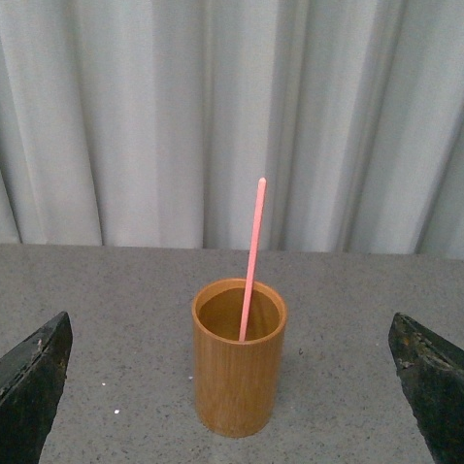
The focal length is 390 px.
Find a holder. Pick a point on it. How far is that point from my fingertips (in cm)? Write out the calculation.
Where the fingertips would meet: at (222, 322), depth ≈ 10.0 cm
Holder: at (237, 378), depth ≈ 31.7 cm
Forward = object depth − fingertip depth = 31.7 − 10.0 = 21.7 cm
Right of the fingertips ≈ 3.0 cm
Down from the fingertips ≈ 9.5 cm
Distance = √(forward² + right² + down²) = √(21.7² + 3.0² + 9.5²) = 23.9 cm
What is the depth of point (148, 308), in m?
0.521
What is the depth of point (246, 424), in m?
0.353
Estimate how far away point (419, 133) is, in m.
0.552
